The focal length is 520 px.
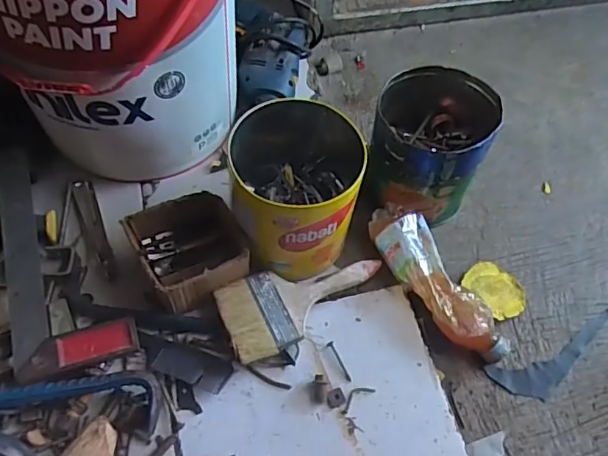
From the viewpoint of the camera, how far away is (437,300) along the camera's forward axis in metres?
0.599

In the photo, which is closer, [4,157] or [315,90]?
[4,157]

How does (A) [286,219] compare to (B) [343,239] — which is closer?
(A) [286,219]

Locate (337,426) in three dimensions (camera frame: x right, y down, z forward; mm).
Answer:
(35, 210, 547)

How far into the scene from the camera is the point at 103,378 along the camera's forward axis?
52.6 cm

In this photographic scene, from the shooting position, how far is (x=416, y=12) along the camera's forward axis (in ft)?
2.994

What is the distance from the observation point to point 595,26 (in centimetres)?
93.8

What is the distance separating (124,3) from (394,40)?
20.85 inches

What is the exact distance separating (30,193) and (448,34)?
2.375ft

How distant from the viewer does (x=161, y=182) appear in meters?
0.695

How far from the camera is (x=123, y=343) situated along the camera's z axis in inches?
22.14

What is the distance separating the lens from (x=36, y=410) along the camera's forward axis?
0.529 meters

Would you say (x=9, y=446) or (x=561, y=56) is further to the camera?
(x=561, y=56)

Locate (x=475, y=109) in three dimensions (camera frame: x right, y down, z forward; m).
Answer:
(0.232, -0.160, 0.695)

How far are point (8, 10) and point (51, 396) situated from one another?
0.372 metres

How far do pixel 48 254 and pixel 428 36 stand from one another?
2.274 ft

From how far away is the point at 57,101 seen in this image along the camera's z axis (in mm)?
578

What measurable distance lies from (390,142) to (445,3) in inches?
17.74

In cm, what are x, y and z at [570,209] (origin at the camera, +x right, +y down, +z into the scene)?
(38.0, -2.6, 72.6)

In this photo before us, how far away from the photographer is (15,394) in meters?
0.531

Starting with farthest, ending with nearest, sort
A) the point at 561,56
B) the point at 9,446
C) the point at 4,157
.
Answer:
1. the point at 561,56
2. the point at 4,157
3. the point at 9,446

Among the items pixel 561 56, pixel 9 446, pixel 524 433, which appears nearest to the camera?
pixel 9 446

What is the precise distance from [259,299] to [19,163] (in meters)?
0.353
